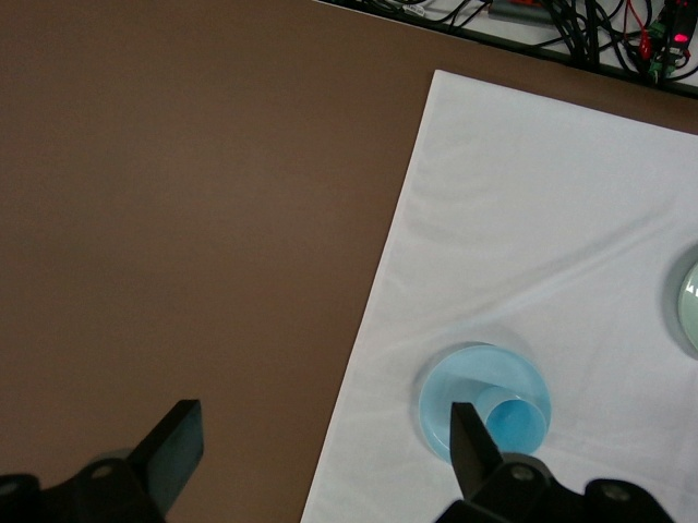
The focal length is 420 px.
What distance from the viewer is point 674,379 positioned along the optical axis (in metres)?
0.591

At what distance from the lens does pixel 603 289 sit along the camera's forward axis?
593mm

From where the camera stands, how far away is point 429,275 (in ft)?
1.991

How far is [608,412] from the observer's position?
59.8 centimetres

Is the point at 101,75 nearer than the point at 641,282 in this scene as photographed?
No

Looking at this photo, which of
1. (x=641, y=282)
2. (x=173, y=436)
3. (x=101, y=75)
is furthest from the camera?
(x=101, y=75)

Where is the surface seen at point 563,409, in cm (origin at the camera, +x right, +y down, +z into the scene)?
(30.2, 20.5, 60.1)

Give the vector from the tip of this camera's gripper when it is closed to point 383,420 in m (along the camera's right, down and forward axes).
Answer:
(0.055, 0.162, 0.451)

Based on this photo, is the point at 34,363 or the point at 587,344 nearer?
the point at 587,344

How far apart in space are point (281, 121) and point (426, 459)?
0.536m

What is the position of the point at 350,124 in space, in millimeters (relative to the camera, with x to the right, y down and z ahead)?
(-3, -204, 609)

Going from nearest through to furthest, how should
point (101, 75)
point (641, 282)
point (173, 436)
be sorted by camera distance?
point (173, 436)
point (641, 282)
point (101, 75)

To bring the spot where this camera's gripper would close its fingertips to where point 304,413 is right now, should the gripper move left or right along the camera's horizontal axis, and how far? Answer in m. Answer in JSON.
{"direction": "left", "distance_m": 0.060}

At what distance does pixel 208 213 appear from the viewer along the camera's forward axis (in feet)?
2.047

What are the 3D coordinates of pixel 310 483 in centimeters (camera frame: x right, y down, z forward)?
(-6.3, 32.3, 62.5)

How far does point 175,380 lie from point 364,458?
12.04 inches

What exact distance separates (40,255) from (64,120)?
0.209 m

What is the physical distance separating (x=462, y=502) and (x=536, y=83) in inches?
25.08

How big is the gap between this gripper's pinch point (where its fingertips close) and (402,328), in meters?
0.455

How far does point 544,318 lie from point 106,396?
2.173 ft

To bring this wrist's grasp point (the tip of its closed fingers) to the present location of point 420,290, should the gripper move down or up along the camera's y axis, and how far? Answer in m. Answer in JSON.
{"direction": "up", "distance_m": 0.028}

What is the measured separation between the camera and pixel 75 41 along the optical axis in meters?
0.630

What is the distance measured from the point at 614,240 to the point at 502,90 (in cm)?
26.3

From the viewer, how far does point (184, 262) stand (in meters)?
0.628

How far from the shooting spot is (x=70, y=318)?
640 mm

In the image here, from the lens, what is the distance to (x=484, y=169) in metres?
0.599

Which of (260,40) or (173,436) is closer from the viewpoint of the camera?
(173,436)
